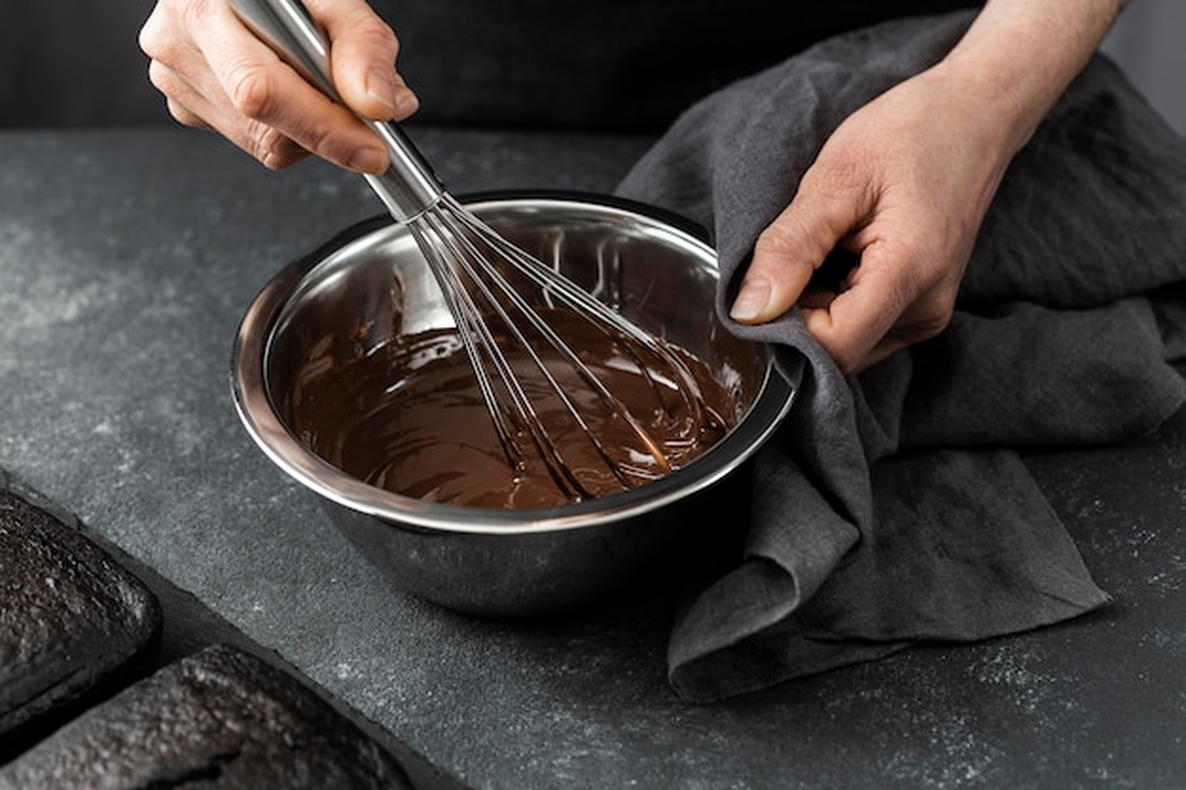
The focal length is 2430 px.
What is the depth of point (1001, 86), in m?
0.970
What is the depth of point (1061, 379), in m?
0.958
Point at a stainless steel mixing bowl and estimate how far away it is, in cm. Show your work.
Pixel: (539, 535)
Edges: (232, 370), (766, 432)
Apparent size = √((766 - 232)² + (432 - 370)²) = 538 px
Physical size ≈ 19.5 cm
Depth = focal length · physical size / apparent size = 2430 · 19.5 / 538 = 88.1 cm
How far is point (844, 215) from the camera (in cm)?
90.6
